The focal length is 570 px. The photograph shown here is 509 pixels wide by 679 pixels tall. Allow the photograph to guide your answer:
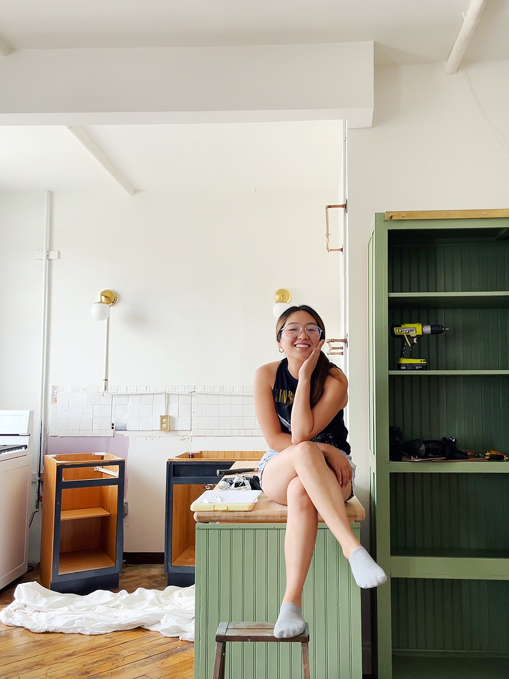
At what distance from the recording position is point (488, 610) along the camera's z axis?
267 cm

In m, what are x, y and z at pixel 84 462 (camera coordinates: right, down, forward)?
(-1.14, 0.82, 3.86)

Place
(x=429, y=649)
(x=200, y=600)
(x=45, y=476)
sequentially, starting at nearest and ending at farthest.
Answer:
(x=200, y=600) < (x=429, y=649) < (x=45, y=476)

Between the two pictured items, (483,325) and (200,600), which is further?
(483,325)

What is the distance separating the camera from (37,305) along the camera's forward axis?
182 inches

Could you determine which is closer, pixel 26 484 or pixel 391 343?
pixel 391 343

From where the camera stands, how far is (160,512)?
4.41 metres

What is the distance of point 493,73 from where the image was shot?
2918 mm

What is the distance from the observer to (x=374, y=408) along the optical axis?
249 cm

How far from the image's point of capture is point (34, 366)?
4.56 m

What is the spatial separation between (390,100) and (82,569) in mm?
3383

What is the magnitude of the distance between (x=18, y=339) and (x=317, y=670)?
344 cm

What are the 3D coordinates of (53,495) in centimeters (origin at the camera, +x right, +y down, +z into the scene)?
(-131, 102, 374)

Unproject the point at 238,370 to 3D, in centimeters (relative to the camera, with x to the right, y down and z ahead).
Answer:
(-13, 24, 450)

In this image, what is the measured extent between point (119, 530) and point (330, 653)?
80.1 inches

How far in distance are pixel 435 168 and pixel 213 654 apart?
244 cm

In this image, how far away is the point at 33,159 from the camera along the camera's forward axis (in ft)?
13.4

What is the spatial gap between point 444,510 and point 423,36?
225 centimetres

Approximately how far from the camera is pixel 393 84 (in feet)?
9.70

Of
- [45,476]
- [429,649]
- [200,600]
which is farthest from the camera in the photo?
[45,476]

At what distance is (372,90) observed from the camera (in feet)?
9.02

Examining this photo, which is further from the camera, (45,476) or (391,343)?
(45,476)

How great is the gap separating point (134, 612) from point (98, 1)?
3.10 metres
